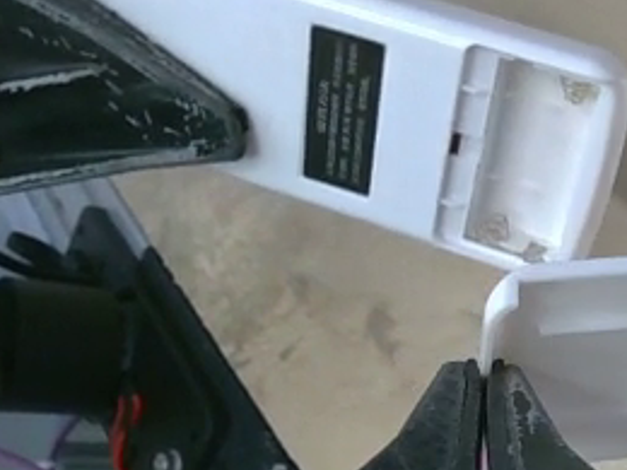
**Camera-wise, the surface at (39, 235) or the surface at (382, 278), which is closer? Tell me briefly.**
The nearer one is the surface at (382, 278).

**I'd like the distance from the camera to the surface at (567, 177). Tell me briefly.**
Maybe 197 mm.

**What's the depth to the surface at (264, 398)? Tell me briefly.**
Close to 402 mm.

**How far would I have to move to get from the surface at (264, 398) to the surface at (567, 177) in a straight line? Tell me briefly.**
It comes to 232 mm.

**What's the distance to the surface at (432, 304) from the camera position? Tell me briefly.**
The depth is 324 mm.

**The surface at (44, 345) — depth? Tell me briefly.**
Its depth is about 443 mm.

